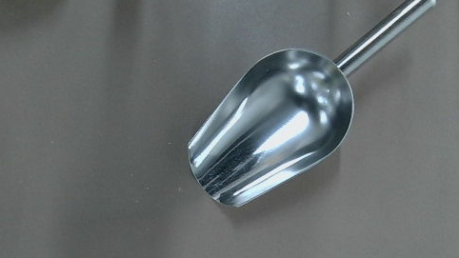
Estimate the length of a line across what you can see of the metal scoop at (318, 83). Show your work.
Actual span ≈ 19.8 cm
Endpoints: (208, 193), (381, 21)
Apparent span = √((381 − 208)² + (193 − 21)²) = 244 px
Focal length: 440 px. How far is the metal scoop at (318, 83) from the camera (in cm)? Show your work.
Distance = focal length × actual span ÷ apparent span = 440 × 19.8 ÷ 244 = 35.7 cm
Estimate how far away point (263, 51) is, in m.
0.40
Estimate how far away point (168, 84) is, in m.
0.40
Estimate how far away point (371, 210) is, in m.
0.38
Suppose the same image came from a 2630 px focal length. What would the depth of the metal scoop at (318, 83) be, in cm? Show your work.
Distance = focal length × actual span ÷ apparent span = 2630 × 19.8 ÷ 244 = 213.4 cm
